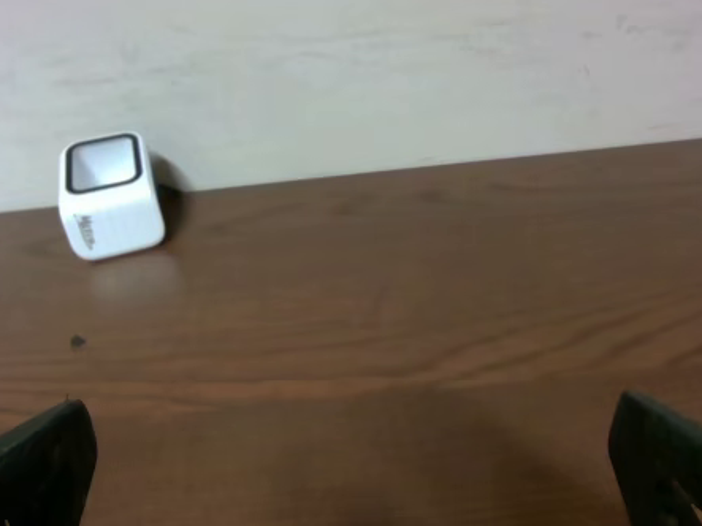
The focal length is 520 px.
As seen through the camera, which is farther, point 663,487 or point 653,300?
point 653,300

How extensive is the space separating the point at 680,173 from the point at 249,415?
49.6cm

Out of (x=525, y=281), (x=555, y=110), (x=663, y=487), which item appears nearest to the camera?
(x=663, y=487)

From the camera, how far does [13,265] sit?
1.661 ft

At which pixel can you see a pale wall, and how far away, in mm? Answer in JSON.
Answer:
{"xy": [476, 54], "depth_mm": 545}

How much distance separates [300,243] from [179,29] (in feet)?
0.858

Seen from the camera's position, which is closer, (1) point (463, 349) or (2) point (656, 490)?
(2) point (656, 490)

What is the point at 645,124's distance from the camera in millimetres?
589

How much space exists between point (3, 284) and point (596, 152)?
2.108ft

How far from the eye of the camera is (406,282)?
416mm

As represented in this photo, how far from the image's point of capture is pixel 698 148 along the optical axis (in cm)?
58.2

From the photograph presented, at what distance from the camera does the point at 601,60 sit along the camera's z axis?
552 mm

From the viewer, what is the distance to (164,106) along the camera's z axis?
56.5 cm

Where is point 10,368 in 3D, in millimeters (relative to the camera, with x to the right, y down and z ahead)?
(-252, 78, 374)

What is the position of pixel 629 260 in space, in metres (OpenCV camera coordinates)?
(0.223, -0.002, 0.412)

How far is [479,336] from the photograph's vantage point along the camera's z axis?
0.354 meters

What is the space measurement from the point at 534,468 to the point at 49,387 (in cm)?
31.6

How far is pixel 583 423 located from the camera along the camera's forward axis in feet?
0.940
